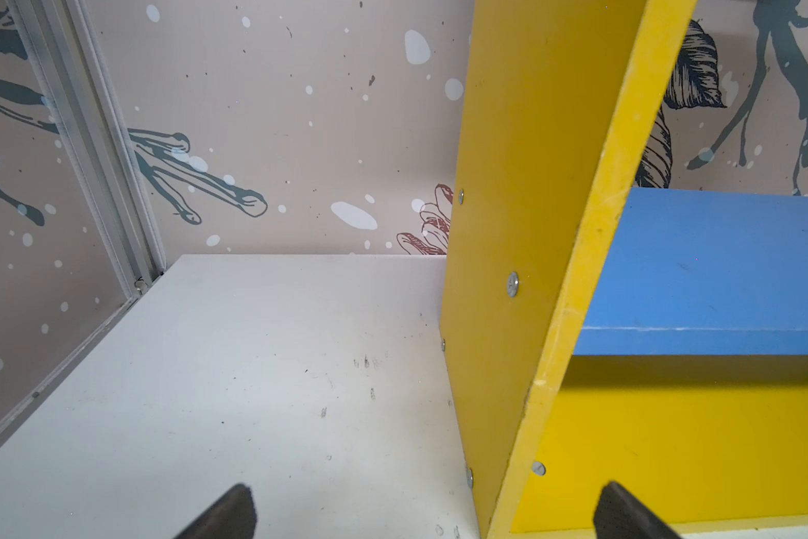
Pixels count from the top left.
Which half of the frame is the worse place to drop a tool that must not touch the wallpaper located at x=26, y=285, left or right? left
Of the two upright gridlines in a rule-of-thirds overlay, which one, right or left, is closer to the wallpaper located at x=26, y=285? left
